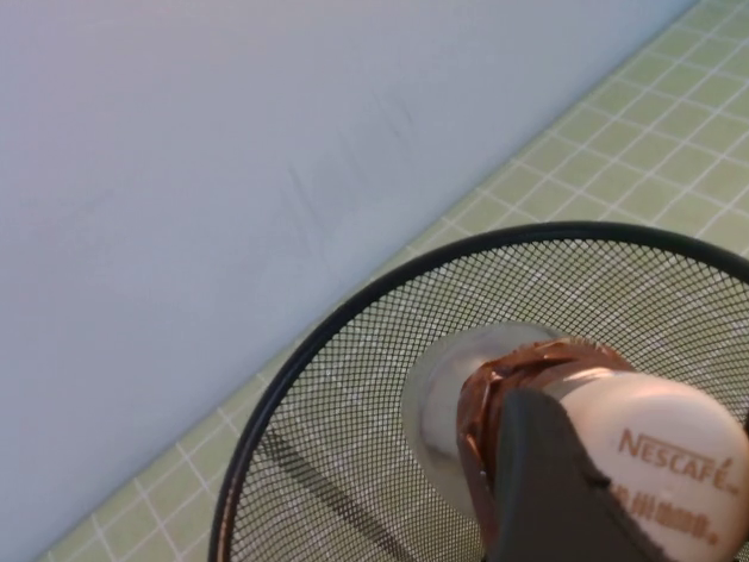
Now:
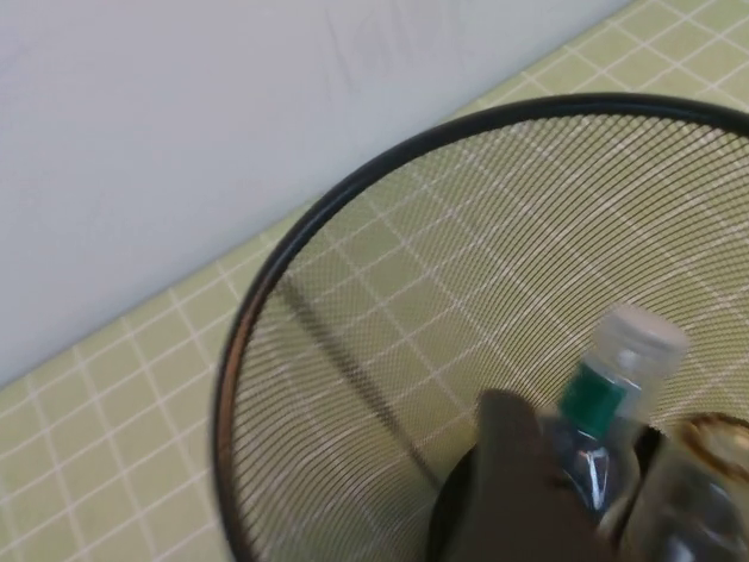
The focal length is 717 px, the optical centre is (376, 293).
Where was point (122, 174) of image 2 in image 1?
[117, 346]
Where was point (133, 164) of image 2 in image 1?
[127, 335]
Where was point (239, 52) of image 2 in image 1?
[211, 221]
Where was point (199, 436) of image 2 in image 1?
out of view
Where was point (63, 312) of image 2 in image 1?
[78, 483]
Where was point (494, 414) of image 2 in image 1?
on the gripper
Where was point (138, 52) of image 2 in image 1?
[119, 238]
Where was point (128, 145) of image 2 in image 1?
[119, 320]
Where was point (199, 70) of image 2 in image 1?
[176, 243]
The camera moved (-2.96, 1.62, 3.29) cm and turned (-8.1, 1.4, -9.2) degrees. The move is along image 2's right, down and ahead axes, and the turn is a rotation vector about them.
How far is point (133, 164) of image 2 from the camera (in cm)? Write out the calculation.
Match in image 1: (127, 335)
Lens distortion: small
With the camera's turn undone = (127, 335) rotated by (8.1, -1.4, 9.2) degrees = (110, 191)
Parallax in y = 191 - 164 = 27 px
Pixels from centre = 191 - 293 = -102 px
Depth = (focal length · move down - pixels from centre · move ahead) / parallax = (717 · 1.62 - (-102) · 3.29) / 27 = (1161.54 - (-335.58)) / 27 = 1497.12 / 27 = 55.4 cm
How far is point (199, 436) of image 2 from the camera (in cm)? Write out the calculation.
Match in image 1: out of view, so can't triangulate
Depth by eye ≈ 57.7 cm
